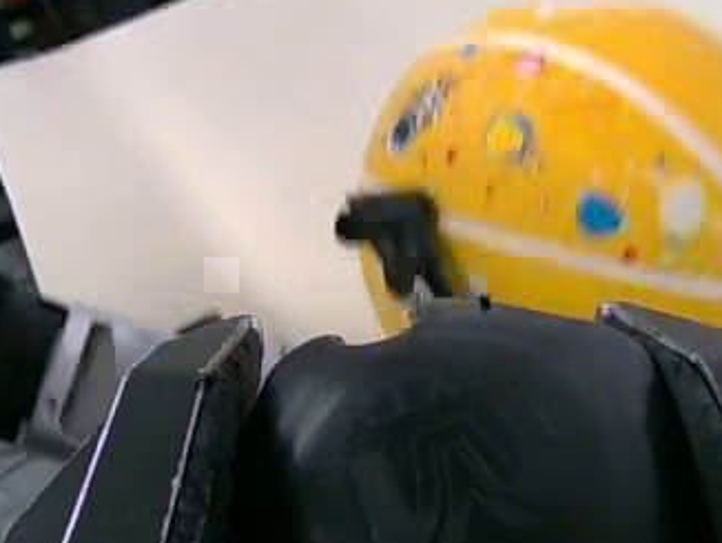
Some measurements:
camera range gap the surface at (151,178) over the surface at (603,337) - 0.509 m
the surface at (625,349) camera distance - 0.082 m
farther object (the surface at (89,275) | the surface at (131,524)) - the surface at (89,275)
direct distance the surface at (625,349)–the surface at (592,459) - 0.015 m
the surface at (592,459) depth - 0.071 m
distance from the surface at (151,178) to the surface at (89,275) - 0.095 m
